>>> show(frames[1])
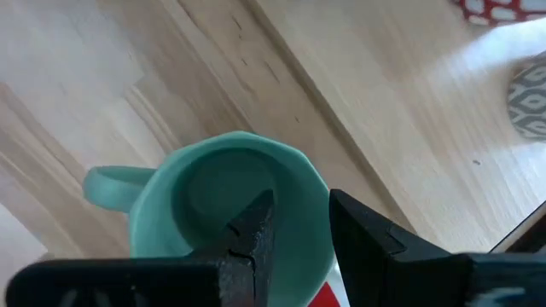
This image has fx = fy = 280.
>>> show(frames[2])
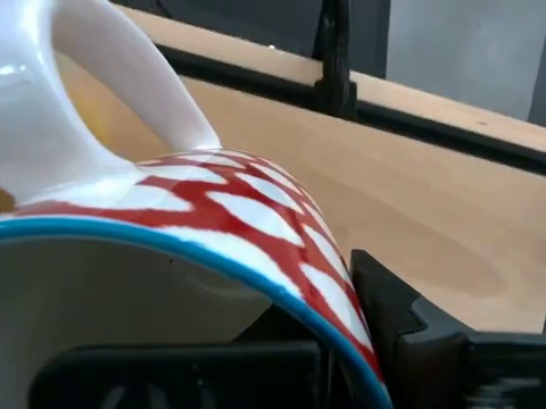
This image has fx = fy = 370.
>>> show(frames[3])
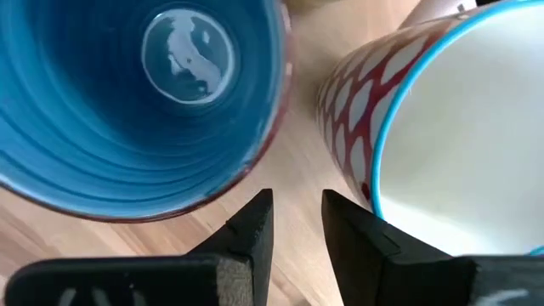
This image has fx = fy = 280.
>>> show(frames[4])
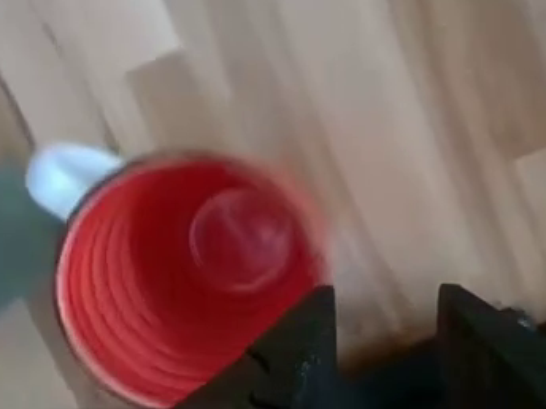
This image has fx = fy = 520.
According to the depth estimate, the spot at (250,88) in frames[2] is 206 mm from the camera.
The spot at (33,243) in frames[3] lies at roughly 231 mm from the camera.
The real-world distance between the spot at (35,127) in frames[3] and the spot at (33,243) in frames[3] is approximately 211 mm.
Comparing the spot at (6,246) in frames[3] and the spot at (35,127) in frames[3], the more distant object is the spot at (6,246) in frames[3].
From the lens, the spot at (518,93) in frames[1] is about 185 mm away.
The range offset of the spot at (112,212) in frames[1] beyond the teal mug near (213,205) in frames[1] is 25 mm.
